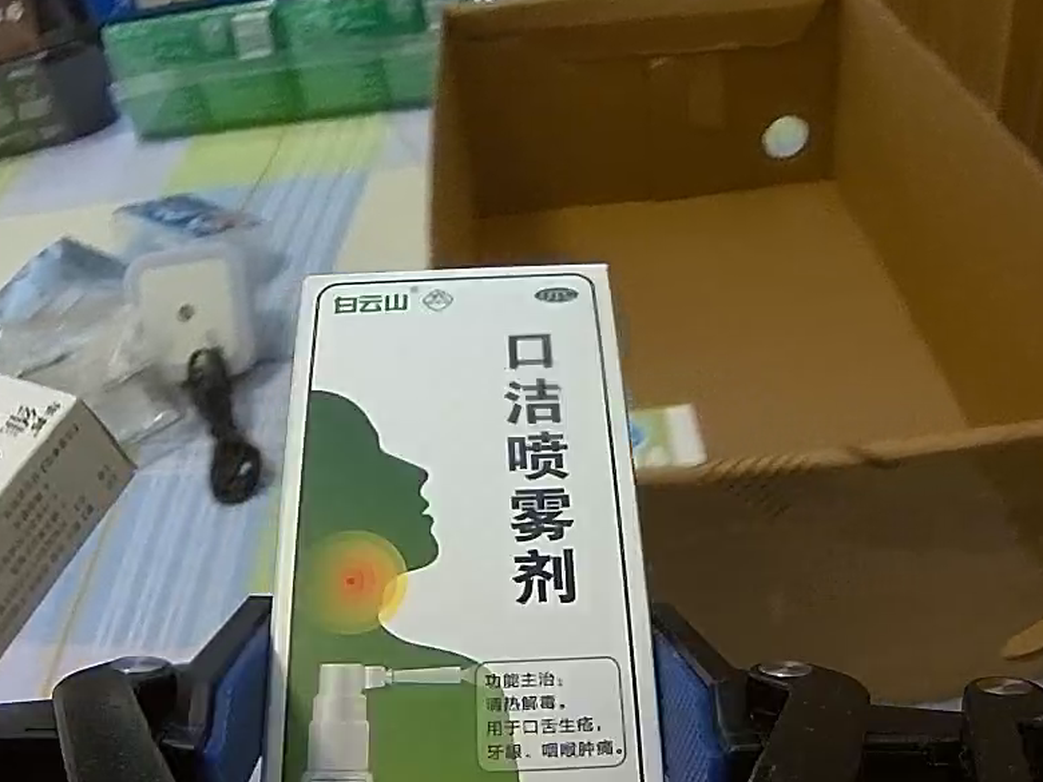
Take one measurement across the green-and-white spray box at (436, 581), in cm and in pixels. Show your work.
Real span ≈ 4.8 cm
Endpoints: (276, 576), (645, 588)
Apparent span = sqrt((645 - 276)^2 + (588 - 576)^2) = 369 px
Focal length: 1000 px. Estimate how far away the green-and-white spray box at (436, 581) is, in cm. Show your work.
Depth = focal length * real span / apparent span = 1000 * 4.8 / 369 = 13.0 cm
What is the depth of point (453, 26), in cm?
46.8
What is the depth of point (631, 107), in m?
0.497
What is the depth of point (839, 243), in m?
0.486
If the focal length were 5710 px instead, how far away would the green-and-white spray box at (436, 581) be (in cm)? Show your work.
Depth = focal length * real span / apparent span = 5710 * 4.8 / 369 = 74.3 cm
